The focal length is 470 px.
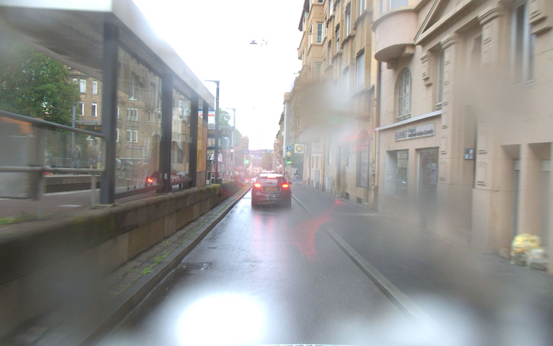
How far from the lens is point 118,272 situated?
20.5 feet

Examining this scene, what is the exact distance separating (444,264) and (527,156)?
7.47 ft

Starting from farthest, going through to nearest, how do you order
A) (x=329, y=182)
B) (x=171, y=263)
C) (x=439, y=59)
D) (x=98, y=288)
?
(x=329, y=182)
(x=439, y=59)
(x=171, y=263)
(x=98, y=288)

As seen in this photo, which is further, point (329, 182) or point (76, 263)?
point (329, 182)

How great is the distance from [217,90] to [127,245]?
1321cm

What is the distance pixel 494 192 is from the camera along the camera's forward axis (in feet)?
28.8

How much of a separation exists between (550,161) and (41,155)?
7408 millimetres

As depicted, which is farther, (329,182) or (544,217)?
(329,182)

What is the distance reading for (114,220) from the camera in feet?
19.1

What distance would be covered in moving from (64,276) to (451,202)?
344 inches

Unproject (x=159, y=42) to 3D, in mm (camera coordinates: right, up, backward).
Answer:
(-2002, 2120, -8003)

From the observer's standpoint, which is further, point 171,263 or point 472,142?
point 472,142

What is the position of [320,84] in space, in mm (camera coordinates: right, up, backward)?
(3748, 7131, -39624)

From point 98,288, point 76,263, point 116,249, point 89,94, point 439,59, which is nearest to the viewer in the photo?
point 76,263

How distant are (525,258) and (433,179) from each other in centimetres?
527

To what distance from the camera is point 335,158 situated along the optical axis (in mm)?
30871

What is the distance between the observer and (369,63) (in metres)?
20.1

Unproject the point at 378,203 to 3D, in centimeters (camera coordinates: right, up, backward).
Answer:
(401, -115, -1847)

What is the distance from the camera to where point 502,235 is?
8.79m

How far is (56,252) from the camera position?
4192mm

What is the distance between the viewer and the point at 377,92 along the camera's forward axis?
61.7 ft

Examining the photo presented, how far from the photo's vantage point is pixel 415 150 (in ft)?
45.7

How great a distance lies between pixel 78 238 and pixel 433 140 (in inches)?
394
